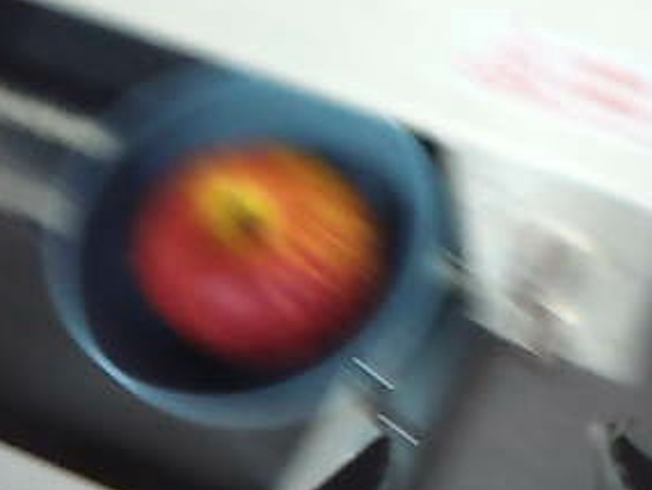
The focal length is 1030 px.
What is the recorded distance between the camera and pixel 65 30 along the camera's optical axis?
14.32 inches

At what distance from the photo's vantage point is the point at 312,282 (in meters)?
0.312

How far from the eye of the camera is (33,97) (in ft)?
1.474

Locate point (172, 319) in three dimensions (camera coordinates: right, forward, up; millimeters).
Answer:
(-46, 329, -23)

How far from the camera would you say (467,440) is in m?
0.431

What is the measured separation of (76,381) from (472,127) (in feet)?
0.895

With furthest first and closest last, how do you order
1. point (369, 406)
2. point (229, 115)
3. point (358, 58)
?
point (369, 406) → point (229, 115) → point (358, 58)

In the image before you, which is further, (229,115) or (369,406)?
(369,406)

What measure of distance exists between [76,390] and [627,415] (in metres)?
0.238

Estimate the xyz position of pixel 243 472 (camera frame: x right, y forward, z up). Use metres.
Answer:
(-0.034, 0.444, -0.096)

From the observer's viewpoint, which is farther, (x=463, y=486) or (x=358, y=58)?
(x=463, y=486)

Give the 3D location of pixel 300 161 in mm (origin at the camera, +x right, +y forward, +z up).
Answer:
(-7, 321, 25)

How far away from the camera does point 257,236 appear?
0.312 metres

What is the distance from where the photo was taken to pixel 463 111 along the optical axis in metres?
0.260

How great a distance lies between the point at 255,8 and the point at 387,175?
2.77 inches

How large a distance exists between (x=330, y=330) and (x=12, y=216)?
0.237m

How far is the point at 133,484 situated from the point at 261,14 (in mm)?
244

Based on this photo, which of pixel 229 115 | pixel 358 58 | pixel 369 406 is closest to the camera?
pixel 358 58

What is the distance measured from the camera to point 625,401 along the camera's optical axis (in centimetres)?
42.4

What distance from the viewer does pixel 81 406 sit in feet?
1.537

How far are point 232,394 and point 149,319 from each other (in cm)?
4.0

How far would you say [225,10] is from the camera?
28.2 cm
